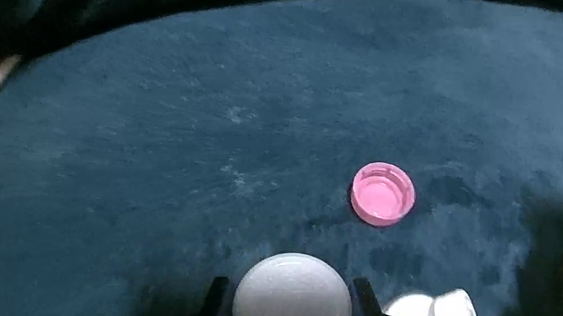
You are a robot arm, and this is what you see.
Is the pink cap at column 382, row 196 too wide for the robot's fingers, which open to 1.5 centimeters? (yes/no)
yes
Horizontally speaking, does the pink cap at column 382, row 196 need to move left or right to be in the middle of the image?
left
